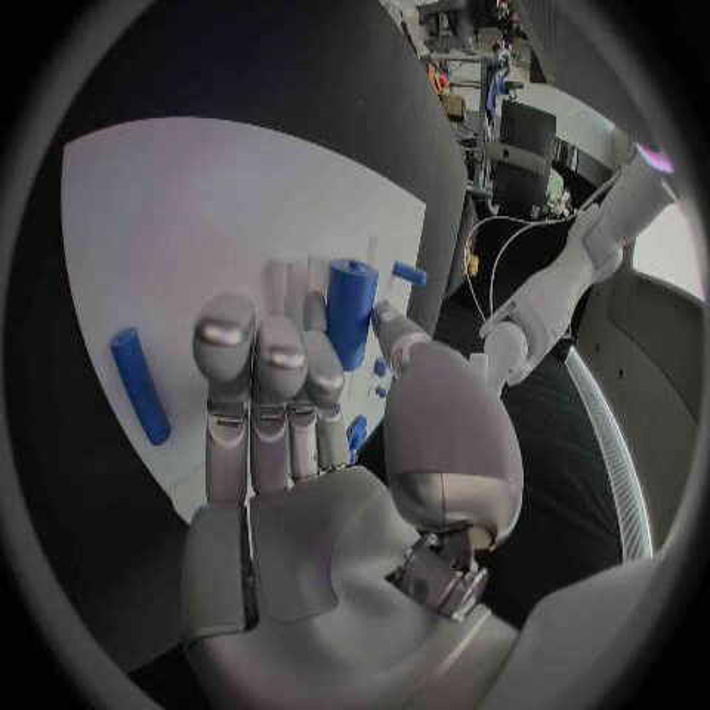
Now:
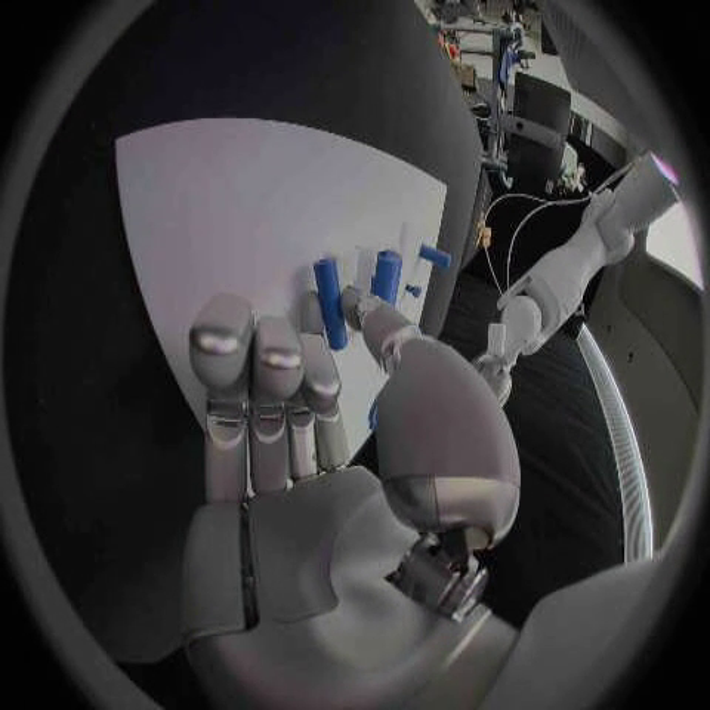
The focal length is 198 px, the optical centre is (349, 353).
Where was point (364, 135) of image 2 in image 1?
[324, 136]
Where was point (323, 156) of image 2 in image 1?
[271, 153]
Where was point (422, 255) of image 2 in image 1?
[395, 272]
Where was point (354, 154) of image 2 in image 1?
[310, 155]
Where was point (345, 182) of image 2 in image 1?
[298, 184]
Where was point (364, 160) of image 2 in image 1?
[323, 162]
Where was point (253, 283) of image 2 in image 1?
[185, 288]
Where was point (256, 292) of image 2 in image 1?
[189, 298]
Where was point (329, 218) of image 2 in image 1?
[277, 221]
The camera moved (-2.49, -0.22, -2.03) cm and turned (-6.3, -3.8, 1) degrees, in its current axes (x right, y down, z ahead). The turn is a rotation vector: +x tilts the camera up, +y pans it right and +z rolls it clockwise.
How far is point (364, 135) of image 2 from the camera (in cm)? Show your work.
Match in image 1: (324, 136)
Lens distortion: too large to triangulate
Depth by eye ~ 11.5 cm
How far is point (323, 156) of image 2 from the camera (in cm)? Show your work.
Match in image 1: (271, 153)
Lens distortion: too large to triangulate
Depth by eye ~ 9.9 cm
